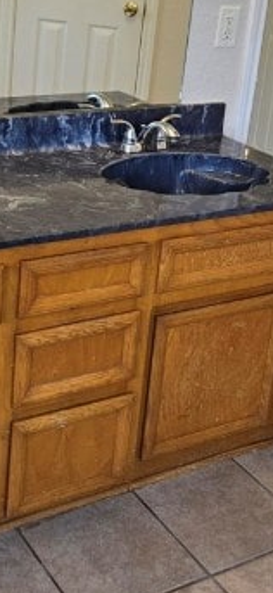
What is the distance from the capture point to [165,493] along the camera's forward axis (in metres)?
2.22

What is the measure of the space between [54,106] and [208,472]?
3.31ft

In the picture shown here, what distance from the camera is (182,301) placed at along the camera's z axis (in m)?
2.03

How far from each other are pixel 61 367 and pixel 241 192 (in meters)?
0.60

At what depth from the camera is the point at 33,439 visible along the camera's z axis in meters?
1.90

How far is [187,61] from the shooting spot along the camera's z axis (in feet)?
8.19

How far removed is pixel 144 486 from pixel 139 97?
101 cm

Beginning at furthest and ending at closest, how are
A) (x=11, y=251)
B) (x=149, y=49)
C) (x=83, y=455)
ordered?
(x=149, y=49) → (x=83, y=455) → (x=11, y=251)

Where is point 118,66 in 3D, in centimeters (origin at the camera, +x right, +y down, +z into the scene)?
(-5, -61, 232)

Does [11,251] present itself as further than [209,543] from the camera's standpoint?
No

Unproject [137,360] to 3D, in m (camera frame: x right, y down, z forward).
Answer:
(0.00, 0.14, 1.99)

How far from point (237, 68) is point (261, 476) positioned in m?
1.16

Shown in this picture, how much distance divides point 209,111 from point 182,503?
1100 mm

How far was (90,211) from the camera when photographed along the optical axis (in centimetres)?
181

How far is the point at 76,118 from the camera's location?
2233 mm

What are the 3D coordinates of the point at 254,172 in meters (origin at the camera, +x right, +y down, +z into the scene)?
(0.30, -0.32, 2.28)

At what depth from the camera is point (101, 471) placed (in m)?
2.07

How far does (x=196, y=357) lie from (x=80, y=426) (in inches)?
13.3

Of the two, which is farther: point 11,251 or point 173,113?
point 173,113

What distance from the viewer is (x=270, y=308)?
2.21 metres

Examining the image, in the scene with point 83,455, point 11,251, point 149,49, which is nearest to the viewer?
point 11,251

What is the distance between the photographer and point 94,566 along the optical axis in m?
1.96
